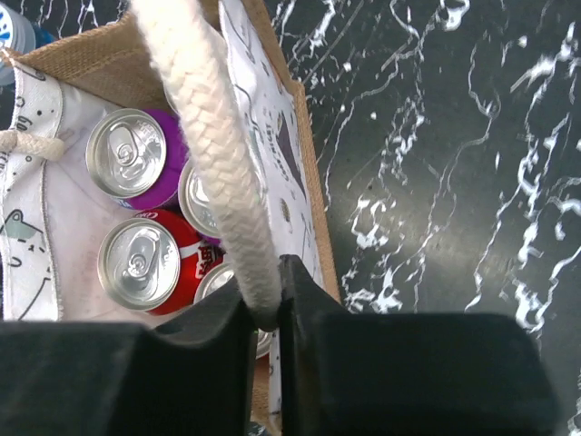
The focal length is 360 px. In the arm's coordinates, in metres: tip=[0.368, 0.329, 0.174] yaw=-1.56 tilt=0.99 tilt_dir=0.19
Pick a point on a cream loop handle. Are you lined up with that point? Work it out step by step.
Cream loop handle: pixel (174, 27)
Spot straight below the gripper: (320, 257)
Gap right in the image: about 0.011 m, after correcting for the viewing angle (in raw pixels, the point is left of the landing spot)
Gap up in the image: about 0.039 m
Image right, in the arm's axes = (cos(yaw), sin(yaw)) = (cos(-1.56), sin(-1.56)) = (0.011, -1.000)
Image up, in the arm's axes = (-sin(yaw), cos(yaw)) = (1.000, 0.011)
Move = gap right * image right + gap up * image up = 0.011 * (0.011, -1.000) + 0.039 * (1.000, 0.011) = (0.039, -0.011) m
Goal = tip + move = (0.368, 0.329) + (0.039, -0.011) = (0.407, 0.318) m
Length of the move = sqrt(0.039^2 + (-0.011)^2) = 0.041 m
Lined up (within 0.02 m)? 0.041 >= 0.02, so no
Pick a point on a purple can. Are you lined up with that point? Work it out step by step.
Purple can: pixel (136, 147)
Spot straight below the gripper: (320, 257)
Gap right in the image: about -0.091 m
Gap up in the image: about 0.065 m
Image right, in the arm's axes = (cos(yaw), sin(yaw)) = (cos(-1.56), sin(-1.56)) = (0.011, -1.000)
Image up, in the arm's axes = (-sin(yaw), cos(yaw)) = (1.000, 0.011)
Move = gap right * image right + gap up * image up = -0.091 * (0.011, -1.000) + 0.065 * (1.000, 0.011) = (0.064, 0.092) m
Goal = tip + move = (0.368, 0.329) + (0.064, 0.092) = (0.432, 0.421) m
Length of the move = sqrt(0.064^2 + 0.092^2) = 0.112 m
Lined up (within 0.02 m)? 0.112 >= 0.02, so no
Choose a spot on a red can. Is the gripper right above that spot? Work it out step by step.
Red can: pixel (156, 259)
Spot straight below the gripper: (320, 257)
Gap right in the image: about -0.078 m
Gap up in the image: about 0.000 m
Image right, in the arm's axes = (cos(yaw), sin(yaw)) = (cos(-1.56), sin(-1.56)) = (0.011, -1.000)
Image up, in the arm's axes = (-sin(yaw), cos(yaw)) = (1.000, 0.011)
Move = gap right * image right + gap up * image up = -0.078 * (0.011, -1.000) + 0.000 * (1.000, 0.011) = (-0.001, 0.078) m
Goal = tip + move = (0.368, 0.329) + (-0.001, 0.078) = (0.367, 0.407) m
Length of the move = sqrt((-0.001)^2 + 0.078^2) = 0.078 m
Lined up (within 0.02 m)? 0.078 >= 0.02, so no
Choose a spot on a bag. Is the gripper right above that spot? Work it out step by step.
Bag: pixel (83, 68)
Spot straight below the gripper: (320, 257)
Gap right in the image: about -0.110 m
Gap up in the image: about 0.103 m
Image right, in the arm's axes = (cos(yaw), sin(yaw)) = (cos(-1.56), sin(-1.56)) = (0.011, -1.000)
Image up, in the arm's axes = (-sin(yaw), cos(yaw)) = (1.000, 0.011)
Move = gap right * image right + gap up * image up = -0.110 * (0.011, -1.000) + 0.103 * (1.000, 0.011) = (0.102, 0.111) m
Goal = tip + move = (0.368, 0.329) + (0.102, 0.111) = (0.470, 0.440) m
Length of the move = sqrt(0.102^2 + 0.111^2) = 0.151 m
Lined up (within 0.02 m)? 0.151 >= 0.02, so no
